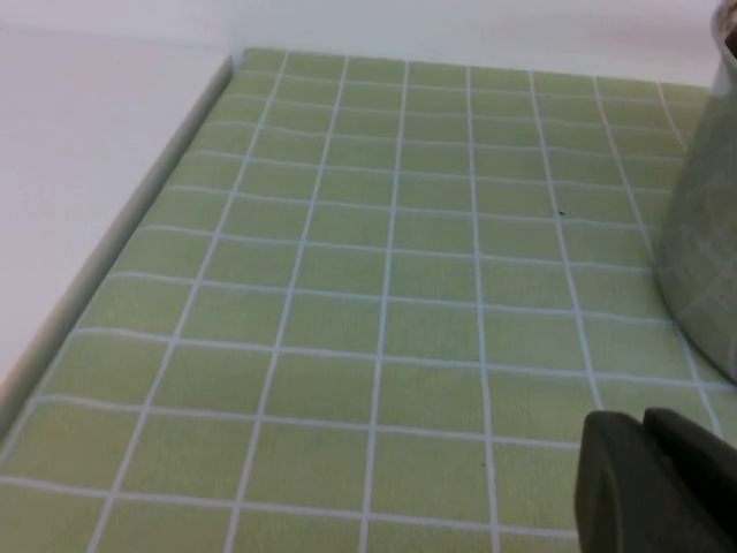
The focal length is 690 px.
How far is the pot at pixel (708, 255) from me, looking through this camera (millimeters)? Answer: 302 mm
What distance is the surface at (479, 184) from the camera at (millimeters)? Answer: 431 mm
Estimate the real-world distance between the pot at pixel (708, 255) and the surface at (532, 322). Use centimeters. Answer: 8.4 cm
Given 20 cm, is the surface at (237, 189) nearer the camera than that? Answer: no
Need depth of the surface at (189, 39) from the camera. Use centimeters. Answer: 56.8 cm
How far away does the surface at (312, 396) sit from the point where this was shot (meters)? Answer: 0.302 m
